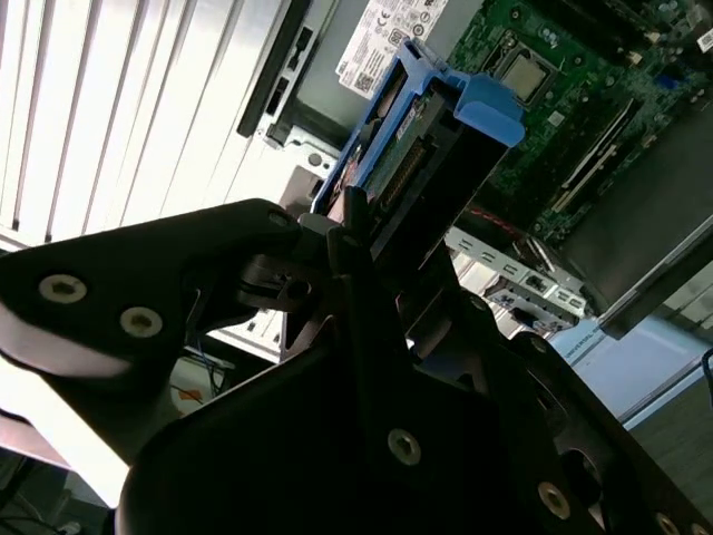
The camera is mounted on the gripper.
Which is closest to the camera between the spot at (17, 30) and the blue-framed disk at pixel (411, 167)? The blue-framed disk at pixel (411, 167).
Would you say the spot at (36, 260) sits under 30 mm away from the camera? No.
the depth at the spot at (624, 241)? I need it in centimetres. 41.5 cm.
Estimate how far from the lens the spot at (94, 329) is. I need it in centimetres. 6.5 cm.
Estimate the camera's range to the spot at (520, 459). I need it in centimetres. 7.5 cm.
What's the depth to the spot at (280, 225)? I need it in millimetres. 108 mm.
